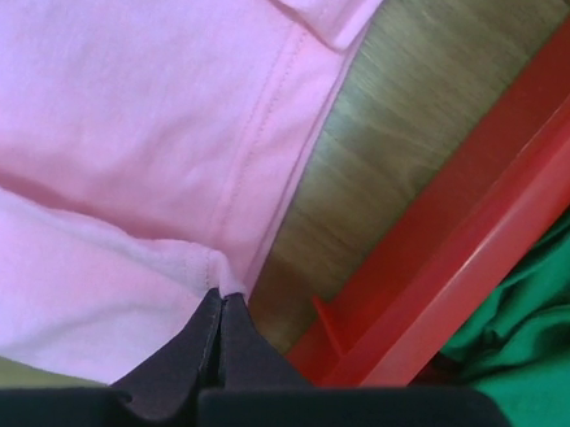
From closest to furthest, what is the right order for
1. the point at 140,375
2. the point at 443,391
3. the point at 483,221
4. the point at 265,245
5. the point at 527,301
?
the point at 443,391
the point at 140,375
the point at 483,221
the point at 527,301
the point at 265,245

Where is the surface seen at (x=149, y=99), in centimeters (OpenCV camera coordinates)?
(-4.9, -4.1, 18.1)

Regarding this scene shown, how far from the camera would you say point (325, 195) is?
20.2cm

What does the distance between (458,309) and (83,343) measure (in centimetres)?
13.6

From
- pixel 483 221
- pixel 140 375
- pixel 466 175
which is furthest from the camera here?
pixel 466 175

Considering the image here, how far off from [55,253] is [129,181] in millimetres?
38

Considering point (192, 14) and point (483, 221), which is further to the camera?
point (192, 14)

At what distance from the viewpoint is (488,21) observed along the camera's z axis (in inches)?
7.63

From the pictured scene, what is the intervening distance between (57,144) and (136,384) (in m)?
0.128

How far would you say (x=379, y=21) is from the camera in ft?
0.615

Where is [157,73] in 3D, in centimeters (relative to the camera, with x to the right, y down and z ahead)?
(-4.5, -5.0, 17.9)

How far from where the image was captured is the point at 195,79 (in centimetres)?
18.2

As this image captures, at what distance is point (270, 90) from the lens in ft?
0.610

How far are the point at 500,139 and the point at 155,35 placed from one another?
12.2 centimetres

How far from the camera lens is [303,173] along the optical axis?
19.8 centimetres

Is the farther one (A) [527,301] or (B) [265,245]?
(B) [265,245]

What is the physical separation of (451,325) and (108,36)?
0.469ft

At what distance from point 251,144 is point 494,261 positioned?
95 millimetres

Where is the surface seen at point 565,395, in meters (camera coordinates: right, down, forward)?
(0.086, 0.056, 0.160)

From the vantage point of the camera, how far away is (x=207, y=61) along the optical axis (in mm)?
181

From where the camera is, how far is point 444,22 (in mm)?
191

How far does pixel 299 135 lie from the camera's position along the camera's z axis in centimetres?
19.2

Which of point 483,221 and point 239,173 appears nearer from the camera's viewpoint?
point 483,221
